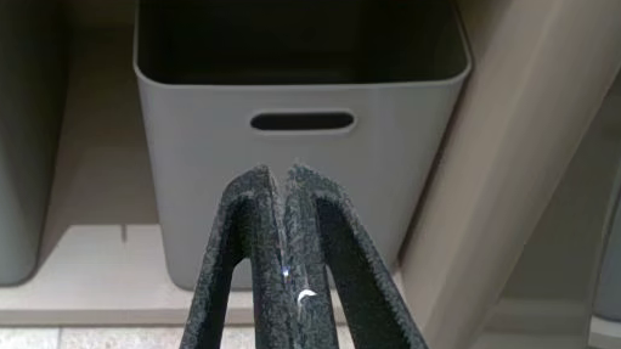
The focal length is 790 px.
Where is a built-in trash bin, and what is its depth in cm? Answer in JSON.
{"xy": [344, 49], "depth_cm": 86.2}
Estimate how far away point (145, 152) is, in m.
0.949
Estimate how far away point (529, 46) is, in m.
0.503
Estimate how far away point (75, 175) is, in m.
0.926
